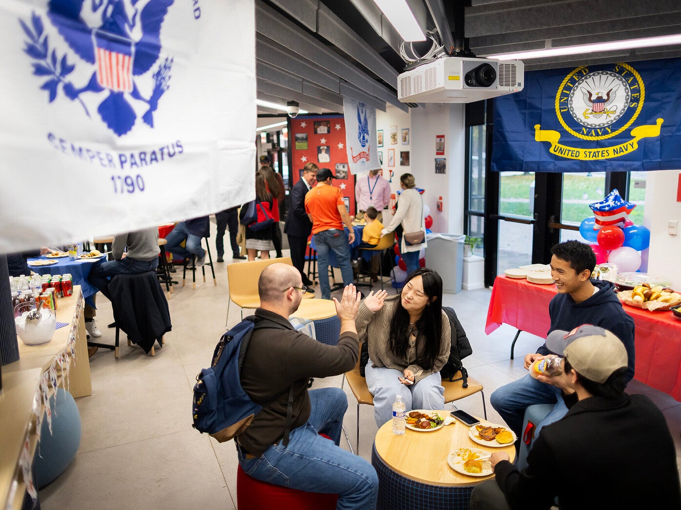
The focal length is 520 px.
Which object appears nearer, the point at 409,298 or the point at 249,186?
the point at 249,186

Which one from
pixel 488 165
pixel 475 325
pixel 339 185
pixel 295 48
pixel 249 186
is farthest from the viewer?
pixel 339 185

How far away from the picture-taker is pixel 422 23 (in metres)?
3.24

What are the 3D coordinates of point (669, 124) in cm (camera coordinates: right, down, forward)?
(282, -112, 448)

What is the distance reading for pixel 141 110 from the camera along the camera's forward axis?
1.01m

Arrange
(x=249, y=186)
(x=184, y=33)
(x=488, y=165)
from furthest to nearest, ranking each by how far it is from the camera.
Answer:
(x=488, y=165)
(x=249, y=186)
(x=184, y=33)

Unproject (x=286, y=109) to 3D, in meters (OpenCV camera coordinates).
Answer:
(-0.89, -2.40, 8.66)

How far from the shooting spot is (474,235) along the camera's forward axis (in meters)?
7.87

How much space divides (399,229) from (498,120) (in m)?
2.31

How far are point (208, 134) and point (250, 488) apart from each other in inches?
67.7

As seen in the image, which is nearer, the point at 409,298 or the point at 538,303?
the point at 409,298

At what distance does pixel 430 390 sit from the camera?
3061 millimetres

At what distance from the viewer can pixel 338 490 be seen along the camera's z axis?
228 centimetres

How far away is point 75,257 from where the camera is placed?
549cm

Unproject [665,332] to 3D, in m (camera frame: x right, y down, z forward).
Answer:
(2.13, 0.51, 3.42)

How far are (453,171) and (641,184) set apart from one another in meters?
2.71

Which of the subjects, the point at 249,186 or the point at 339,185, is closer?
the point at 249,186

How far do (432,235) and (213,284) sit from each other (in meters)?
3.46

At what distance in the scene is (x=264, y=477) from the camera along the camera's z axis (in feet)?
7.49

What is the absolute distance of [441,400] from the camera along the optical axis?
3059 millimetres

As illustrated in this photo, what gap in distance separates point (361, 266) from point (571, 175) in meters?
3.23

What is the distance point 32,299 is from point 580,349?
9.34ft

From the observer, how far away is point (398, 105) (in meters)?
8.06
